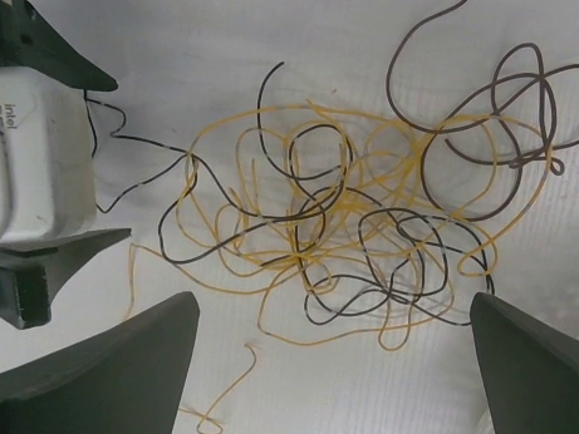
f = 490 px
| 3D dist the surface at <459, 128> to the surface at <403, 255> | 78 mm |
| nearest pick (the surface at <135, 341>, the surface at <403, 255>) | the surface at <135, 341> |
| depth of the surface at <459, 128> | 253 mm |
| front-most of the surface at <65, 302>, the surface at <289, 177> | the surface at <289, 177> |
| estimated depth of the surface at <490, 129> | 253 mm |
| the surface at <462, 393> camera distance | 290 mm |
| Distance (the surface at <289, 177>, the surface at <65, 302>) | 191 mm |
